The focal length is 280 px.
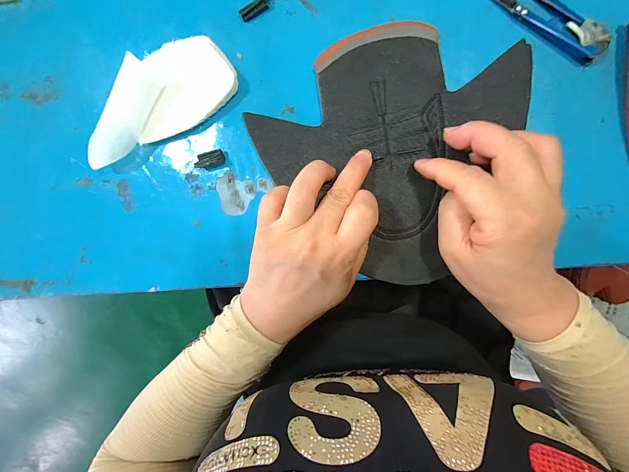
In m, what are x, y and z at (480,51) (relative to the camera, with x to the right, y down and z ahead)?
(0.124, -0.138, 0.206)

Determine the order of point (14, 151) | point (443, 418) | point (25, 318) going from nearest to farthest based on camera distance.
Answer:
1. point (443, 418)
2. point (14, 151)
3. point (25, 318)

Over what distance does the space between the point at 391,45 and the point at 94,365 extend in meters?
1.998

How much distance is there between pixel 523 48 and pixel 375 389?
26.4 cm

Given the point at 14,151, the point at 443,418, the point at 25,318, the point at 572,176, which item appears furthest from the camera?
the point at 25,318

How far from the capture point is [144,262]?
10.05 inches

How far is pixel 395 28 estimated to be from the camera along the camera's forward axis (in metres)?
0.207

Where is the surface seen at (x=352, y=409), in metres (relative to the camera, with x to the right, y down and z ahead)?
(0.023, 0.104, 0.165)

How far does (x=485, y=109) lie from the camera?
0.205m

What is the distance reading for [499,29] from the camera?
20.2cm

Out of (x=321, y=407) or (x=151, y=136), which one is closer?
(x=321, y=407)

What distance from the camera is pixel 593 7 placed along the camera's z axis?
0.645 feet

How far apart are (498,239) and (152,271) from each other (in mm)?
277

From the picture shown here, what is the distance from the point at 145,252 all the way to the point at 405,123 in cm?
25.2

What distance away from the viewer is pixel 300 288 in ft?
0.644

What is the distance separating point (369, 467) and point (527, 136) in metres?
0.211

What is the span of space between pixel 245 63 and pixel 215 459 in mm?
276

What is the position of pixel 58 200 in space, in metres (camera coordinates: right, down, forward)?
(-0.235, -0.033, 0.253)

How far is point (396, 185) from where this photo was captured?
219 mm

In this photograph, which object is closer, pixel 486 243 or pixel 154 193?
pixel 486 243

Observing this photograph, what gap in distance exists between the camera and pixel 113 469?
0.742ft

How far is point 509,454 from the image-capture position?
5.45 inches

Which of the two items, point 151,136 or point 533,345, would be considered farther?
point 151,136
